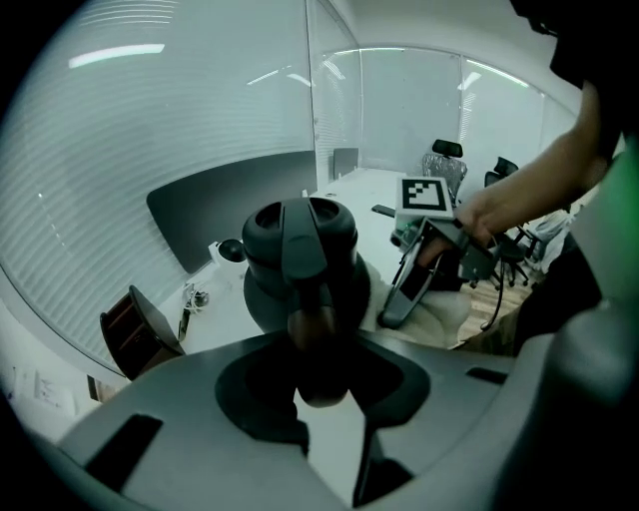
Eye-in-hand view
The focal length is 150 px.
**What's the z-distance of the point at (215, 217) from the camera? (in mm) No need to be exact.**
385 millimeters

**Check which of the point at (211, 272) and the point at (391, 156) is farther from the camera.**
the point at (391, 156)

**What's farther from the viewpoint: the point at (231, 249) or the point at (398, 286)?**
the point at (231, 249)

